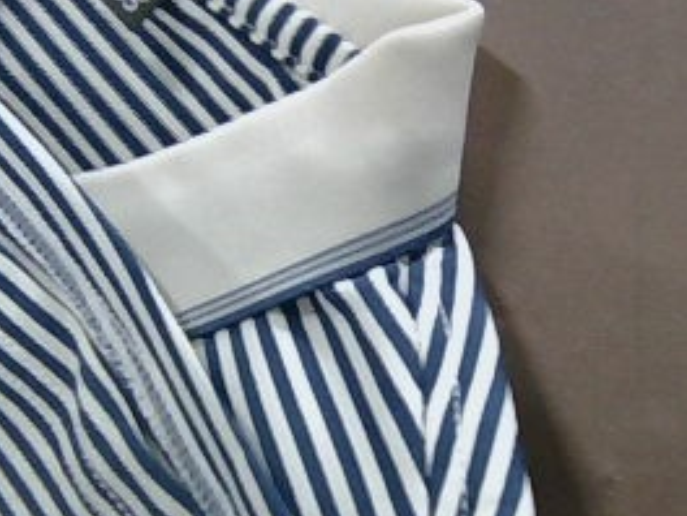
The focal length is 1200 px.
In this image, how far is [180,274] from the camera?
0.767 ft

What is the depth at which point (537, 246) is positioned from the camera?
0.23 meters

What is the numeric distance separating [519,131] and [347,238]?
0.04m

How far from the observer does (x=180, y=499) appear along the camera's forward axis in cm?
22.1

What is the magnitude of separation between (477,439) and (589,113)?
0.224 feet

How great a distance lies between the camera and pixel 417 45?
0.23m

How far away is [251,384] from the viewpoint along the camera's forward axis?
0.728ft

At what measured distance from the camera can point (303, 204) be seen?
0.23 metres

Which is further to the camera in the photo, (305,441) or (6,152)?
(6,152)

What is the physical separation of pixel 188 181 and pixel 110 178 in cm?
1.7

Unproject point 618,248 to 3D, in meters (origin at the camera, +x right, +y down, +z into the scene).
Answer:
(0.051, -0.002, 0.222)

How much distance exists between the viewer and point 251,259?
0.758ft

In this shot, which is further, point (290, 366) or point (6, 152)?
point (6, 152)

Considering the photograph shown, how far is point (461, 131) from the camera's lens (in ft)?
0.75

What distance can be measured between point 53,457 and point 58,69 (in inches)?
3.45

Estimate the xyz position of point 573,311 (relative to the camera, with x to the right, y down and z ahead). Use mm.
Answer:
(43, 10, 224)

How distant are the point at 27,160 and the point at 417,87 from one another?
3.24 inches

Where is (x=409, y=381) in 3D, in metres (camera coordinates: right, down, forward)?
(0.012, 0.022, 0.212)

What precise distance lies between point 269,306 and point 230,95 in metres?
0.05

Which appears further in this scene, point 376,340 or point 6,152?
point 6,152

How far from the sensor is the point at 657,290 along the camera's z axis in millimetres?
218
